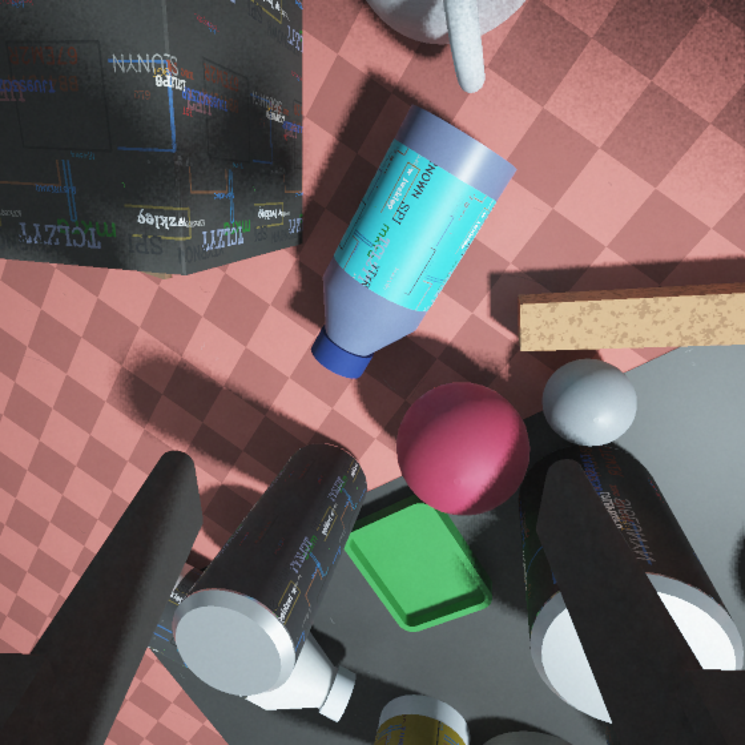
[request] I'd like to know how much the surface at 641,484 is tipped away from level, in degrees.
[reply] 90°.
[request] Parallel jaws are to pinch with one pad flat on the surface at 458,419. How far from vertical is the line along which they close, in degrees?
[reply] 50°.
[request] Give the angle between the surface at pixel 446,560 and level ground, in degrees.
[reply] 0°.
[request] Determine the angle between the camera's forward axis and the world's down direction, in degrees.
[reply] 23°.
